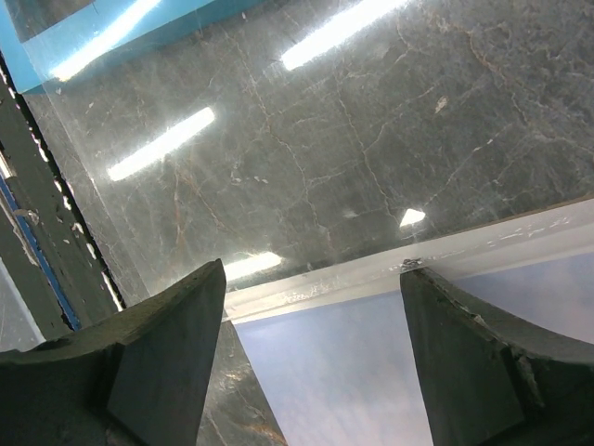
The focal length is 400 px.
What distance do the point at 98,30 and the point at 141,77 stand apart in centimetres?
2.7

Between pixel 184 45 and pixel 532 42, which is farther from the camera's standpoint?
pixel 184 45

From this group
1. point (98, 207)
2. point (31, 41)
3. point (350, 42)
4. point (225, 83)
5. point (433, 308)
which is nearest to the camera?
point (433, 308)

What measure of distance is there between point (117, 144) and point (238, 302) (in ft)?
0.355

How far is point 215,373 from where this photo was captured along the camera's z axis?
240 millimetres

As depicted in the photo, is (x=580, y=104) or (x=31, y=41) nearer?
(x=580, y=104)

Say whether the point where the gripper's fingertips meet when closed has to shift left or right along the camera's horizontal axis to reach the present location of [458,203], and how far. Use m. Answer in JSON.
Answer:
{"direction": "right", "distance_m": 0.052}

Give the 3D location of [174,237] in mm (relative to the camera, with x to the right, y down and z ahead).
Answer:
(-66, 8, 221)

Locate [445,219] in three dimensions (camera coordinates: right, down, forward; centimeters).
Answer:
(5.5, -0.1, 14.4)

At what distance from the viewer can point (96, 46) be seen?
0.180 metres

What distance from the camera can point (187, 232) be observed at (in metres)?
0.215

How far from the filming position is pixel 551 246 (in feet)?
0.404

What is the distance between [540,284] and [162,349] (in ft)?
0.389

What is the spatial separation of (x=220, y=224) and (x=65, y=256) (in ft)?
0.485

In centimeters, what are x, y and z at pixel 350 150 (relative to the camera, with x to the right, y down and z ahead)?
(2.1, -2.8, 15.5)

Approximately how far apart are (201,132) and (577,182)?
15.2 centimetres

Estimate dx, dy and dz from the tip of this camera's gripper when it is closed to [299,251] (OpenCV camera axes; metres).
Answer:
(-0.005, -0.004, 0.032)

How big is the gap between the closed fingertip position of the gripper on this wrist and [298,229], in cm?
3.3

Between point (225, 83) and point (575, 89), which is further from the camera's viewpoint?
point (225, 83)

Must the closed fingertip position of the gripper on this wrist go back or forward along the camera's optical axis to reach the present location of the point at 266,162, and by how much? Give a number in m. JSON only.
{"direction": "forward", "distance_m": 0.027}

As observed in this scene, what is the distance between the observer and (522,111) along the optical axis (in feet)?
0.400

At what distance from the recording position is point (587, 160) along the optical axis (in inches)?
4.60

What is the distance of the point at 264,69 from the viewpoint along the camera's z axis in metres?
0.163

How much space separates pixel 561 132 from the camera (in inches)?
4.65

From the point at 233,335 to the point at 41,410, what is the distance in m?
0.170

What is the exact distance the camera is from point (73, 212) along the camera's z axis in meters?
0.262

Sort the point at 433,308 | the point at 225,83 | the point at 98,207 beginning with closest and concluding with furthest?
the point at 433,308
the point at 225,83
the point at 98,207
